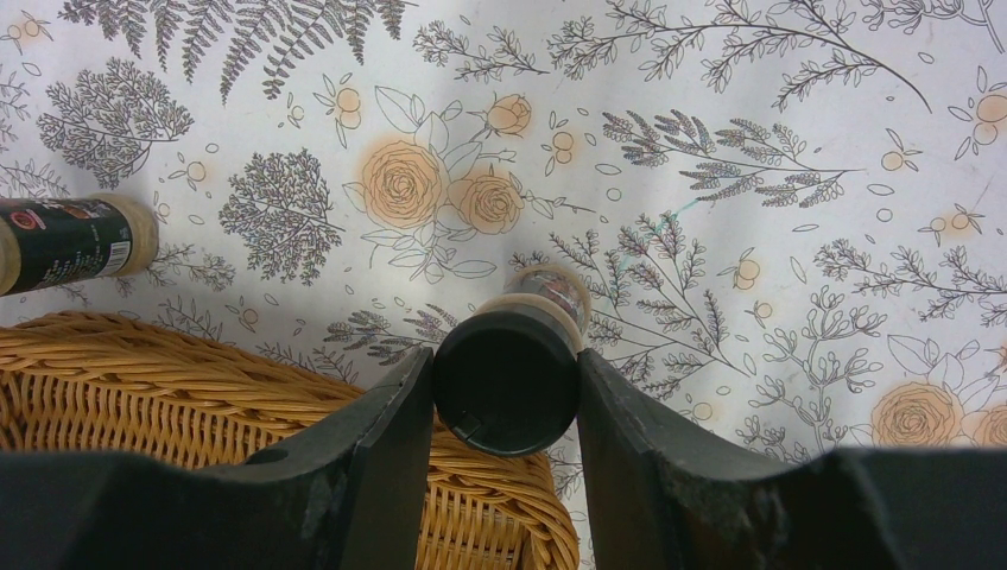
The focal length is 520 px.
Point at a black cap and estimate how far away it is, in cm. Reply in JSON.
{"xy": [505, 362], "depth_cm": 13.3}
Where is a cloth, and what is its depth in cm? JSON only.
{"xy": [728, 151], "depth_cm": 22.1}
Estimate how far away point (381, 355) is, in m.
0.250
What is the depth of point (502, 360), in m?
0.133
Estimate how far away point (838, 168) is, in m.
0.219
